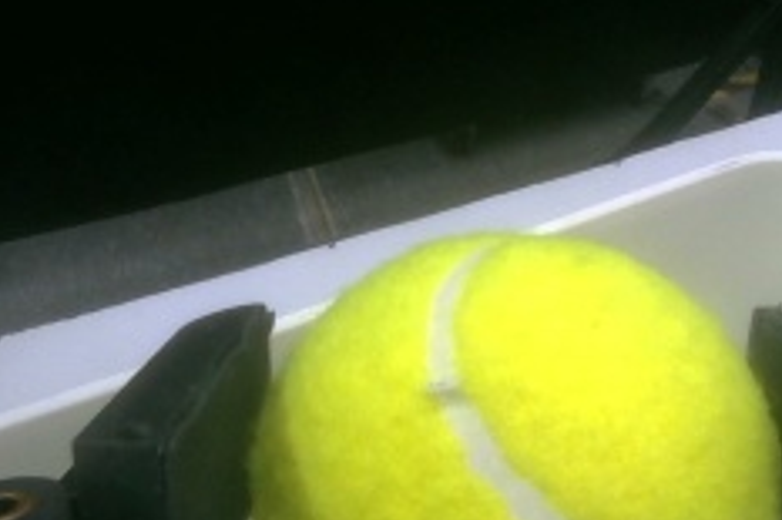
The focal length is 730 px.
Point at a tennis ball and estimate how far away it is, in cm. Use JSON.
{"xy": [518, 468], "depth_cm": 7.1}
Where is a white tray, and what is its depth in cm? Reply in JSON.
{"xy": [736, 216], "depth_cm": 16.0}
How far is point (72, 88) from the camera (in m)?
1.001
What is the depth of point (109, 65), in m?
0.994
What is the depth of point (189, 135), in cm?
111.5
